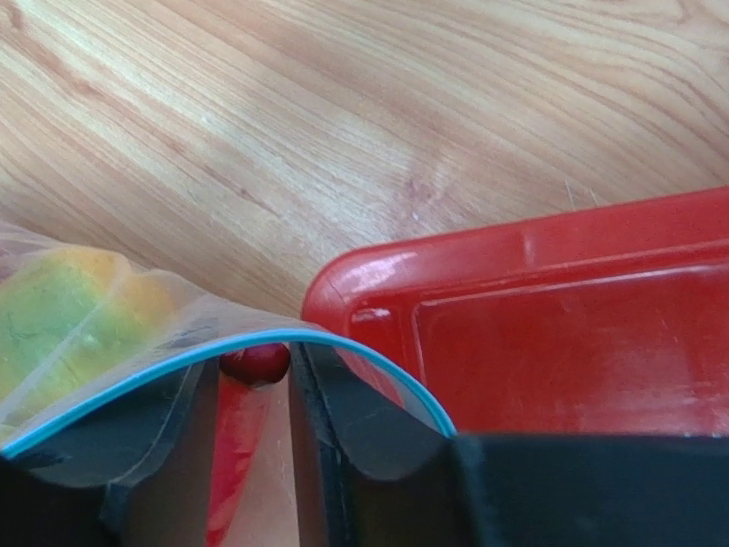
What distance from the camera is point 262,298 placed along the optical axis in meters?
0.26

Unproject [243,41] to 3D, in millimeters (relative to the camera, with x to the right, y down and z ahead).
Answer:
(-50, -96, 262)

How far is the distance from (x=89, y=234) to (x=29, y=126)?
6.3 cm

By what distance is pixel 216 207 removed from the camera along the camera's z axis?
265mm

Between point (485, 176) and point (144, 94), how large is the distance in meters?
0.15

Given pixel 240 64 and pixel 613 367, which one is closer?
pixel 613 367

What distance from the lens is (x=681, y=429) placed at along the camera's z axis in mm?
229

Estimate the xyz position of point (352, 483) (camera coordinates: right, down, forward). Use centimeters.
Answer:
(-0.2, 2.2, 6.9)

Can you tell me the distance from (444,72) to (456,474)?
0.739 ft

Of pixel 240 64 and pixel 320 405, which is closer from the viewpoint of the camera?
pixel 320 405

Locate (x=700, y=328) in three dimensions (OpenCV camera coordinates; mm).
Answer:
(106, 18, 228)

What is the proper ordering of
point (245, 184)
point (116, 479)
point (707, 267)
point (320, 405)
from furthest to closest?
point (245, 184) > point (707, 267) > point (320, 405) > point (116, 479)

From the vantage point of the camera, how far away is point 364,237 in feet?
0.83

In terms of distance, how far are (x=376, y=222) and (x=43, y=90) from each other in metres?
0.17

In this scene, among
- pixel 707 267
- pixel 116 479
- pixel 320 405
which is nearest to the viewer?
pixel 116 479

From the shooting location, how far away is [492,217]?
0.799 feet

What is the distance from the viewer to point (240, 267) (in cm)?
26.3

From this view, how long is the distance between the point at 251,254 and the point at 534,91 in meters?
0.12

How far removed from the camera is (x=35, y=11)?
11.12 inches

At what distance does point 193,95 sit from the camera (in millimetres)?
267

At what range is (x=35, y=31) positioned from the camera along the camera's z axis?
283 mm

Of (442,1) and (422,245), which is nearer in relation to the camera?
(422,245)

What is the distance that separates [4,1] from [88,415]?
285 mm
